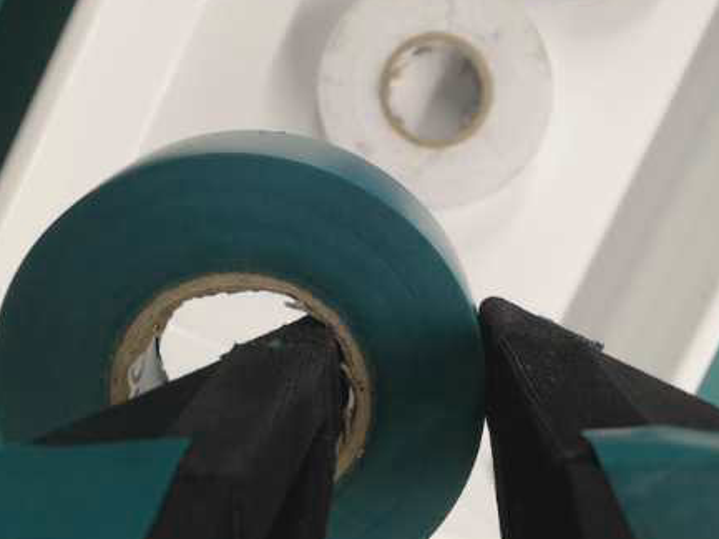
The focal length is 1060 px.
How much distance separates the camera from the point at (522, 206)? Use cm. 37.4 cm.
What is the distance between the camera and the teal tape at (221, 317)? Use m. 0.377 m.
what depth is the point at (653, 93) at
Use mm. 370 mm.
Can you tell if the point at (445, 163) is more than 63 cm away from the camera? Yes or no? No.
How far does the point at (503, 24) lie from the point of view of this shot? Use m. 0.349 m.
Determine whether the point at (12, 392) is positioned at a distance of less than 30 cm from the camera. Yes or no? Yes.
